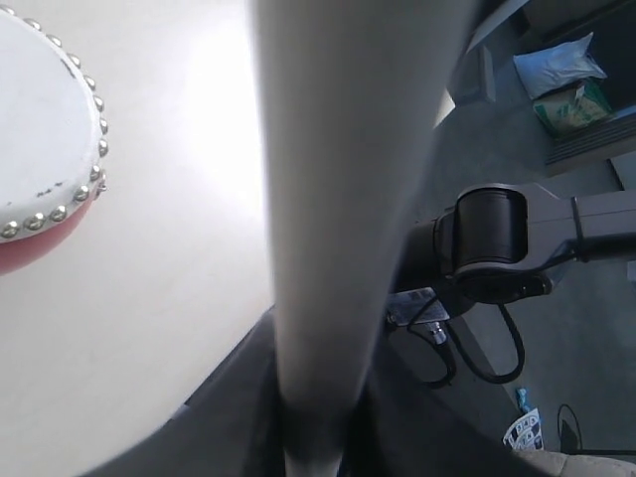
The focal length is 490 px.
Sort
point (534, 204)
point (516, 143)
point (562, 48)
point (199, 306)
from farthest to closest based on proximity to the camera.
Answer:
1. point (562, 48)
2. point (516, 143)
3. point (534, 204)
4. point (199, 306)

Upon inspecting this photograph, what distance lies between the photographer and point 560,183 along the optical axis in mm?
3736

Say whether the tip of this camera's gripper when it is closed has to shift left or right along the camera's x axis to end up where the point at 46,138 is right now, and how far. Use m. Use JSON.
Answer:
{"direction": "left", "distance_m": 0.127}

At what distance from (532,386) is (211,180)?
2.66 metres

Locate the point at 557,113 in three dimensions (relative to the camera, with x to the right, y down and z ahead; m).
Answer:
(2.000, -0.846, 4.082)

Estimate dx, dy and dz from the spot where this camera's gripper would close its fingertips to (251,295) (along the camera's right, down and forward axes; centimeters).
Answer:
(-5.7, 3.6, 29.9)

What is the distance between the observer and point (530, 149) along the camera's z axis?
12.237ft

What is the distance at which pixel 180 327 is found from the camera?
365 mm

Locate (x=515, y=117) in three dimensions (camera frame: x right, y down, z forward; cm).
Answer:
(149.9, -74.1, 370.9)

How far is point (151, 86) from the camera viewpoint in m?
0.41

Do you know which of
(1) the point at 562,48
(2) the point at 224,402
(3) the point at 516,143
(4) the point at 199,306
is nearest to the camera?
(2) the point at 224,402

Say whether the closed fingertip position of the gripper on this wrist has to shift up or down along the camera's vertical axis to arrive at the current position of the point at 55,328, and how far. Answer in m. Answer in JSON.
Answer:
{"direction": "down", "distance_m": 0.038}

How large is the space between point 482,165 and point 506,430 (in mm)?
1506

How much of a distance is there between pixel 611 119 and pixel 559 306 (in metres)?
1.67

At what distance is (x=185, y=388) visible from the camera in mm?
354

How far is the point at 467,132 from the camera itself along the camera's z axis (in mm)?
3012

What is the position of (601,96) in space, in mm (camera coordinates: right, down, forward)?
(2227, -930, 3855)

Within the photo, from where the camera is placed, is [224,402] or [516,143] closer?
[224,402]

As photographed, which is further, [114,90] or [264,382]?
[114,90]

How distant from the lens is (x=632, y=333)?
4.00m

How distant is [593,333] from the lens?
134.62 inches

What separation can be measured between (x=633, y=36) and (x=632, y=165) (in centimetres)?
108.5

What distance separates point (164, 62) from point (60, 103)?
203 mm

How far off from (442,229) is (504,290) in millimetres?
78

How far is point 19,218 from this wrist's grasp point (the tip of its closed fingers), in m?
0.16

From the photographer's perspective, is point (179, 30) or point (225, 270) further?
point (179, 30)

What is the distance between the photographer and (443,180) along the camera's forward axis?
2.61 metres
